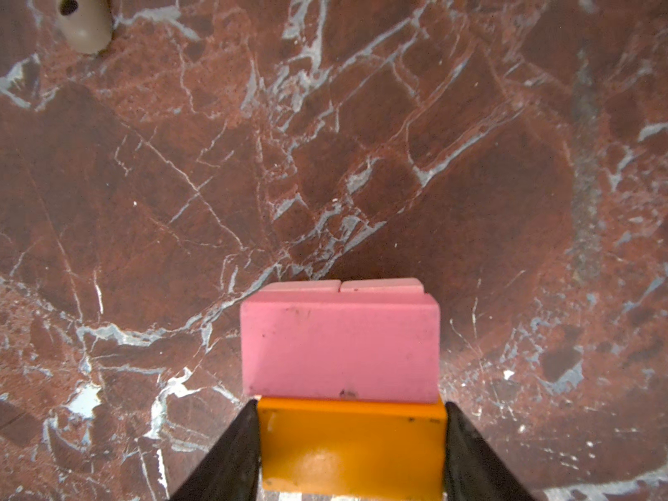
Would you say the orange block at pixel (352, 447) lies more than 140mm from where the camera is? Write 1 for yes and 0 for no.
0
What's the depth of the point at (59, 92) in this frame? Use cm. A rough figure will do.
14cm
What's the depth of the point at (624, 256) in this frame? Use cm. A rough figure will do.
11cm
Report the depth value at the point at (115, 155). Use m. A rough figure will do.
0.14m
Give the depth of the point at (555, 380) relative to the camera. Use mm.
120mm
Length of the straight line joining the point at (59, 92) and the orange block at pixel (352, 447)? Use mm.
190mm
